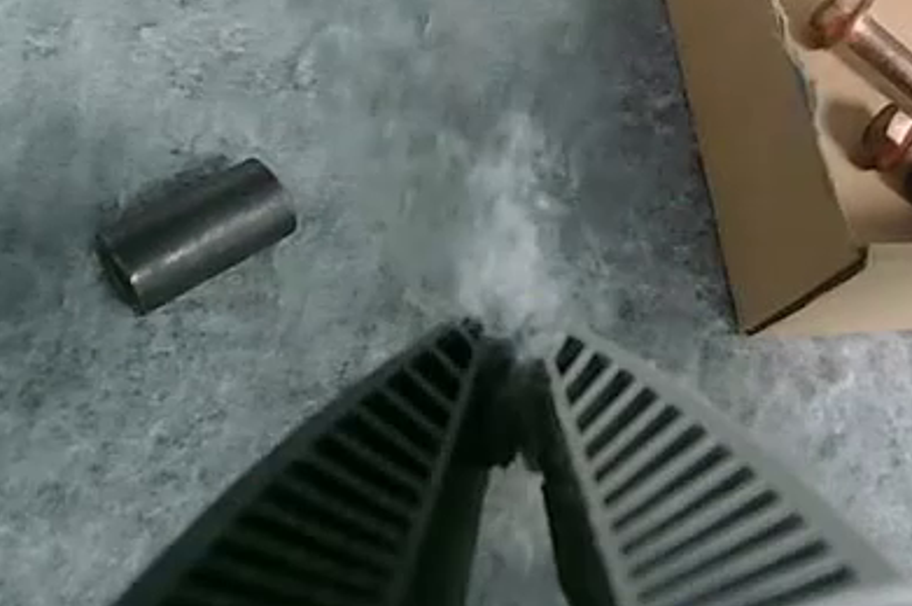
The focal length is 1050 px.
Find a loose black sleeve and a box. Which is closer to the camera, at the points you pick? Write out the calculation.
Loose black sleeve: at (192, 229), depth ≈ 20.5 cm
Box: at (733, 80), depth ≈ 25.1 cm
Depths: 20.5 < 25.1
Closer to the camera: loose black sleeve
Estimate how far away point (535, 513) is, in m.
0.21
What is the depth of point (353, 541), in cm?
9.1
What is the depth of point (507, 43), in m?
0.27
